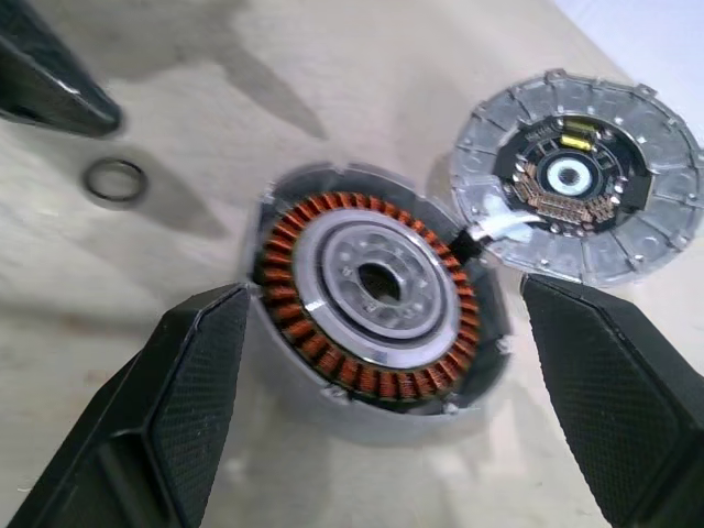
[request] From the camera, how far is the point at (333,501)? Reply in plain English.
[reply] Roughly 4.7 inches.
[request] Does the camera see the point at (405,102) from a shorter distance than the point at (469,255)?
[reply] no
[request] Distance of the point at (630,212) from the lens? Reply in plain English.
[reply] I'd say 6.3 inches.
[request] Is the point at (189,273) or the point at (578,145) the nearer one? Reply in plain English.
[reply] The nearer one is the point at (189,273).
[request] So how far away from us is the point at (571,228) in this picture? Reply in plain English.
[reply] 6.5 inches from the camera.
